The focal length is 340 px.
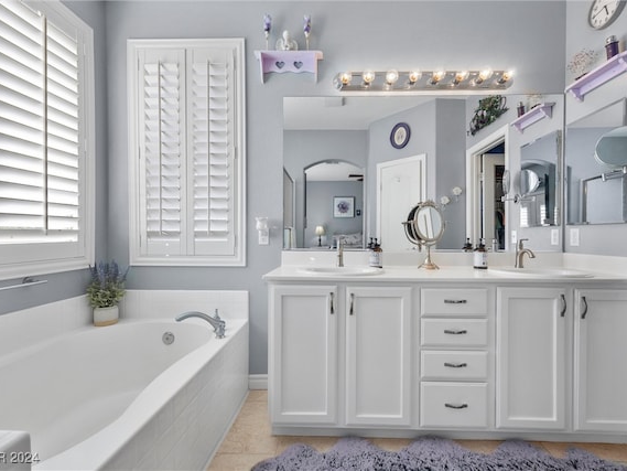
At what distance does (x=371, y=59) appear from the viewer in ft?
7.64

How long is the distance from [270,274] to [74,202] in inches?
51.1

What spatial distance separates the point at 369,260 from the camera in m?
2.27

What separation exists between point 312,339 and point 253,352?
0.82 meters

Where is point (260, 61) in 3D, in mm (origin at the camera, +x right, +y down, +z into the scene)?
(-346, -1151, 2289)

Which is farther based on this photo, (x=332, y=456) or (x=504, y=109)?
(x=504, y=109)

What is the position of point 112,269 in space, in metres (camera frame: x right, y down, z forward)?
(-1.35, 0.23, 2.39)

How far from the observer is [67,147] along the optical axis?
81.4 inches

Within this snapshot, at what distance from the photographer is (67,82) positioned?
2071mm

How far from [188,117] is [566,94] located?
2.53 meters

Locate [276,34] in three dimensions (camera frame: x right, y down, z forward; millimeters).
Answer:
(-253, -1374, 2367)

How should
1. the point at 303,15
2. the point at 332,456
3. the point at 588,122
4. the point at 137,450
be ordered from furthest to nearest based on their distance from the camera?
the point at 303,15, the point at 588,122, the point at 332,456, the point at 137,450

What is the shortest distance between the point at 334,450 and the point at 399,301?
804mm

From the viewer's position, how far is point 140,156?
2426mm

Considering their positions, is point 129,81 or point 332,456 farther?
point 129,81

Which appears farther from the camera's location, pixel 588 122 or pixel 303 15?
pixel 303 15

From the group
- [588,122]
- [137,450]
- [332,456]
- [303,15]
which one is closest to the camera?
[137,450]

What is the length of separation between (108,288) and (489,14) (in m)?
3.13

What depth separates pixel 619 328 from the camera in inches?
64.9

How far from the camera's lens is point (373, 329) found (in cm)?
175

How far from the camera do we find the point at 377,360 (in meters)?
1.75

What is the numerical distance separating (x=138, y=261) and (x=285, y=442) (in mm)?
1551

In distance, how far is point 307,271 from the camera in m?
1.97
